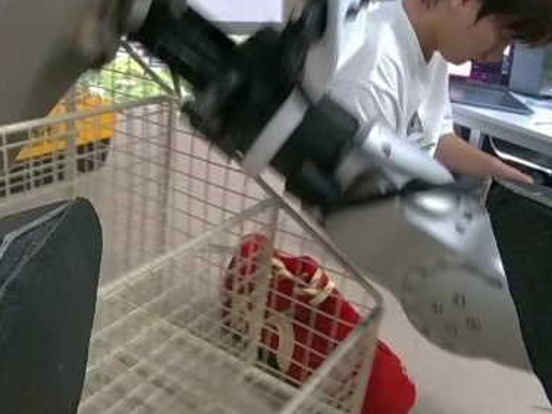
Prompt: depth of point (342, 175)
In cm, please. A rough figure will do. Just the number.
Response: 27

Prompt: How far does point (380, 281) lie from the point of view of this shot? In cm, please. A rough figure will do. Just the number.
Response: 29

Prompt: Is point (50, 210) nearer to the point the photo was taken from than point (358, 370)? (yes/no)
Response: Yes.

Prompt: How far is point (195, 332) from where the picture was taken? In cm, please. A rough figure will do. Just the number.
Response: 41

Prompt: What is the true 3D distance from point (30, 213) to point (216, 322)? In cm, please. A rough figure will do. Just the number.
Response: 34

Prompt: How far from the camera would you say point (216, 322) is? In cm, please. A rough figure will do. Just the number.
Response: 41

Prompt: So how far is point (195, 332) from point (358, 370)? In cm, please. A rough figure will do. Just the number.
Response: 14

